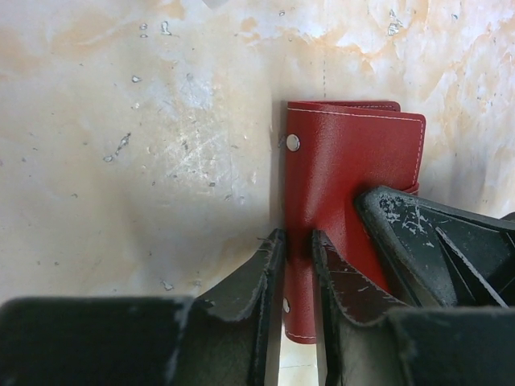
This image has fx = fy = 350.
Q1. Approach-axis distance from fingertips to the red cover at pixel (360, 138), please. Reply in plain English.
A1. The red cover at pixel (360, 138) lies ahead of the gripper tips, along the gripper axis, by 1.3 in.

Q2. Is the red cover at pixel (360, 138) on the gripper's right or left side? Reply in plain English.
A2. The red cover at pixel (360, 138) is positioned to the gripper's right.

